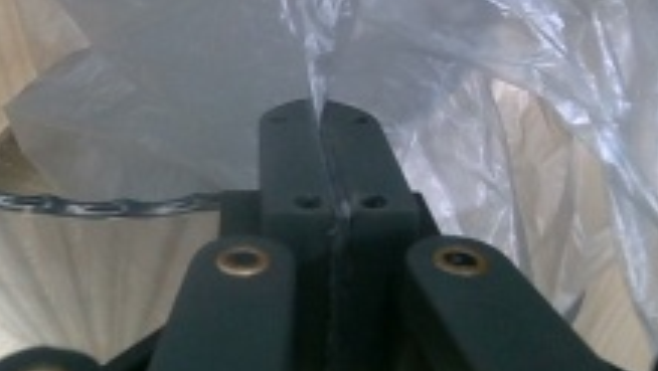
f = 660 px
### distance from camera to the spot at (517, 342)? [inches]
~2.5 inches

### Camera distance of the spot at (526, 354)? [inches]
~2.5 inches

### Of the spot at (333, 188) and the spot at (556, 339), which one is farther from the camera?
the spot at (333, 188)

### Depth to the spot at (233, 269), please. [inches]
~2.9 inches

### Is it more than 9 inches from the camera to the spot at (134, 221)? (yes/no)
no

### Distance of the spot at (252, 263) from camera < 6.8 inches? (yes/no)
yes

